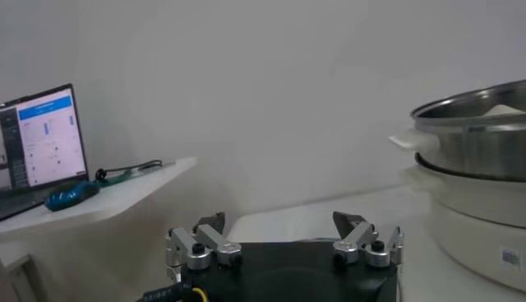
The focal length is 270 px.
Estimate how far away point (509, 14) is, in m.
0.598
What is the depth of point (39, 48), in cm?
81.1
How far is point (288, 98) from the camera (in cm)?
71.8
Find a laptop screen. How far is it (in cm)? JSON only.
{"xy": [44, 139], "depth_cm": 69.3}
